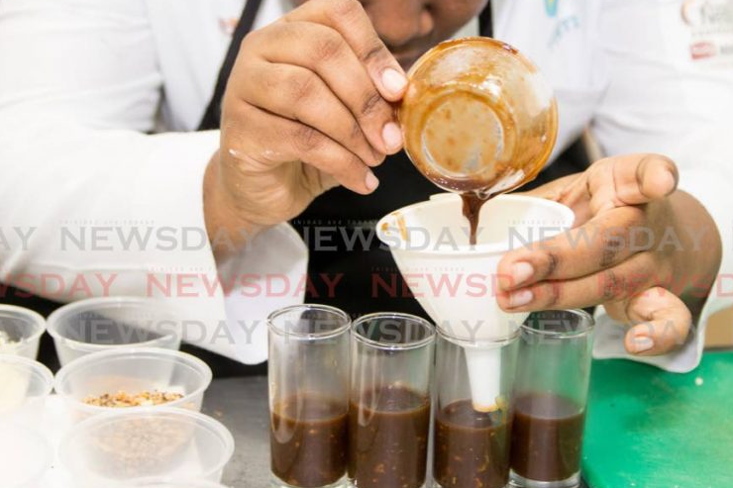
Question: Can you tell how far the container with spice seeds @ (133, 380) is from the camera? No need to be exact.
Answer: Roughly 772 millimeters.

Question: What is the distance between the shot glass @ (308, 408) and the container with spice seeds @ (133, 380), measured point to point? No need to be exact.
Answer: Estimated: 102 millimeters.

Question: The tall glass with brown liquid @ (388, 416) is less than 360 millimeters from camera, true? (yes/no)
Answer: No

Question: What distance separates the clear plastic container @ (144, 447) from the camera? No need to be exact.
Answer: It's 704 millimeters away.

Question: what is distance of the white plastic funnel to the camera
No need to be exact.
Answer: Roughly 682 millimeters.

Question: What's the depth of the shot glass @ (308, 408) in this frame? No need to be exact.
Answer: 731 millimeters or so.

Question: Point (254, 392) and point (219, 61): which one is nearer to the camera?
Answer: Point (254, 392) is in front.

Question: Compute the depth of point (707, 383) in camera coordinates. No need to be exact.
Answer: The camera is 869 millimeters from point (707, 383).

